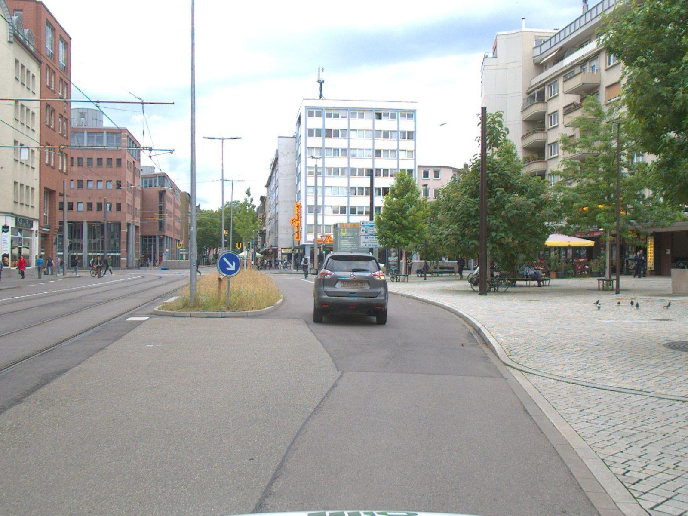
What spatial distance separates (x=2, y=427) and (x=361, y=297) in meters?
10.5

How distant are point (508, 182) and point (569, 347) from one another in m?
20.9

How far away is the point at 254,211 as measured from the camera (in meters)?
48.6

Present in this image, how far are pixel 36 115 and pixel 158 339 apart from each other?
50896 millimetres

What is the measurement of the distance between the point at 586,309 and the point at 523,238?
10.7 metres

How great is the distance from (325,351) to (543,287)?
26.5 meters

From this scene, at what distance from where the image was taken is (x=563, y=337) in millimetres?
13377

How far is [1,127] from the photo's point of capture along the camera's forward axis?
49.4 m

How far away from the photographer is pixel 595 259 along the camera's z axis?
50.3 m

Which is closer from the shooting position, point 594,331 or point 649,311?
point 594,331

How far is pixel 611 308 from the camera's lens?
22251 millimetres

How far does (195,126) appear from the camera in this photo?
19121mm

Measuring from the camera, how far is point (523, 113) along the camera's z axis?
235 feet

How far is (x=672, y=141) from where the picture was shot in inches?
463

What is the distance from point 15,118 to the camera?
2050 inches

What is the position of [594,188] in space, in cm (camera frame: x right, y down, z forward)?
(1160, -305, 3241)

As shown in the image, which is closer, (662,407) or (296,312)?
(662,407)

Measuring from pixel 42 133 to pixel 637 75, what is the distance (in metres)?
56.6

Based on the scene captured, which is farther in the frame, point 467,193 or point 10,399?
point 467,193

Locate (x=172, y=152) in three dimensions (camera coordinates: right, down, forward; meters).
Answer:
(-7.08, -4.13, 28.43)

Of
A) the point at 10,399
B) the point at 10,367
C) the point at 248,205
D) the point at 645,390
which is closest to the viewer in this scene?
the point at 10,399

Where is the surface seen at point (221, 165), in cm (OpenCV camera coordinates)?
(-762, -550, 4297)

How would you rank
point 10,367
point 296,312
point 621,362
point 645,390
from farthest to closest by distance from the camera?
point 296,312 → point 621,362 → point 10,367 → point 645,390
